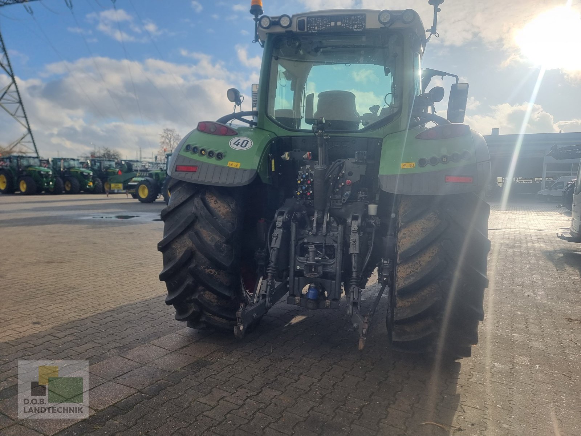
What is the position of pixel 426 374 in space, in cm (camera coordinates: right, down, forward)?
(107, 123, 328)

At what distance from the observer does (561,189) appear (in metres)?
28.6

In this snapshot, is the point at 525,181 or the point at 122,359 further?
the point at 525,181

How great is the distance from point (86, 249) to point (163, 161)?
76.8 feet

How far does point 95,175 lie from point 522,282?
96.1 feet

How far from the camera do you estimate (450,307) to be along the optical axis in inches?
119

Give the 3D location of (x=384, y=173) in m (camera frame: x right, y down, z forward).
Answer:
(0.73, -0.35, 3.23)

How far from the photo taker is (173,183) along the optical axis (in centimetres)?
374

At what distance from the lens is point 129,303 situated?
4.99 metres

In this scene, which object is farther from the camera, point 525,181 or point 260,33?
point 525,181

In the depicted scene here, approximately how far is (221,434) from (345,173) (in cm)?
225

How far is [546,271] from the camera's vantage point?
24.5 ft

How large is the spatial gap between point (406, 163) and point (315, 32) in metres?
1.59

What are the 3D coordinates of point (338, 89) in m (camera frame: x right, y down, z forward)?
(0.47, -1.25, 4.04)

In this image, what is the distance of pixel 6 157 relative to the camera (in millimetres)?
26266

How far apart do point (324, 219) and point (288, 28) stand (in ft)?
5.91

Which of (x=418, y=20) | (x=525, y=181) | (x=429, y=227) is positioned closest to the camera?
(x=429, y=227)

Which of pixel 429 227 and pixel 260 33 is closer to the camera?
pixel 429 227

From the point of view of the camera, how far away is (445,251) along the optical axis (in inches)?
120

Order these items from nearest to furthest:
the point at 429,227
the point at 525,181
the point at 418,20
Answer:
the point at 429,227 < the point at 418,20 < the point at 525,181

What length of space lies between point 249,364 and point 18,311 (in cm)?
291

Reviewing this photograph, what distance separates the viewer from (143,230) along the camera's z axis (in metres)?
11.2

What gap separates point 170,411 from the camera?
2.63 meters
